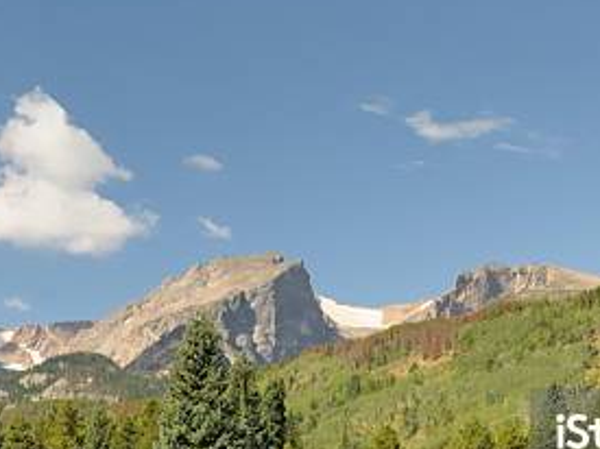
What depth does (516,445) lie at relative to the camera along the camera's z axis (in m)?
48.7

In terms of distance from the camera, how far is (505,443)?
4897 centimetres

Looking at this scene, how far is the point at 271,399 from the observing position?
67.2 metres

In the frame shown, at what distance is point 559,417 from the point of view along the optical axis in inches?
1990

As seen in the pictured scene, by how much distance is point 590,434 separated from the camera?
42.3 m

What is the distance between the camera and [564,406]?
58.5 m

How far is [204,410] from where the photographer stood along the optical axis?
49437 mm
